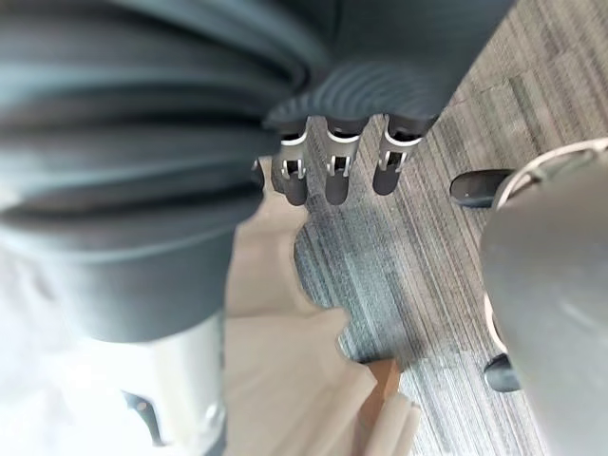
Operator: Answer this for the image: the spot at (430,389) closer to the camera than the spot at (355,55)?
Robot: no
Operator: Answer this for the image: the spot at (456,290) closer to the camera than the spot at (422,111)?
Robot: no
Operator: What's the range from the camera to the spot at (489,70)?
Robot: Maybe 49 centimetres.
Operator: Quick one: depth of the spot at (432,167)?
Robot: Roughly 54 centimetres.
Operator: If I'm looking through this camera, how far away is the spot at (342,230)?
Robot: Roughly 61 centimetres from the viewpoint.
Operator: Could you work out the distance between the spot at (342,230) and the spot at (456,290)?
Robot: 25 centimetres or so.
